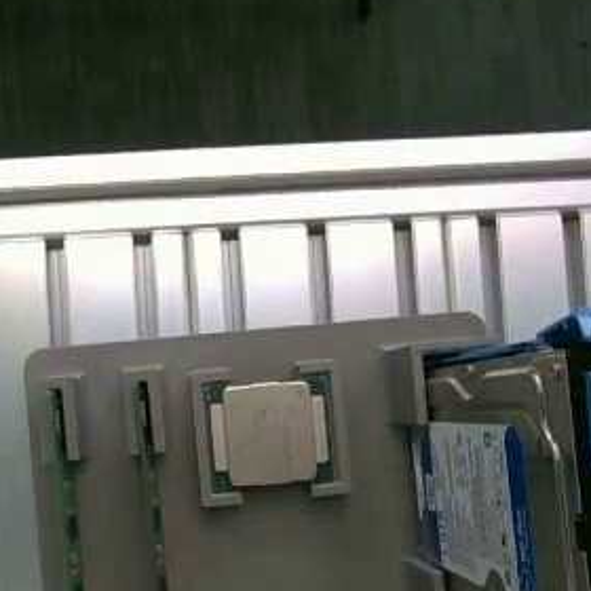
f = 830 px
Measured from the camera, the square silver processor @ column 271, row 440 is 356 millimetres away.
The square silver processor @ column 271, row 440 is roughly 44 millimetres across.
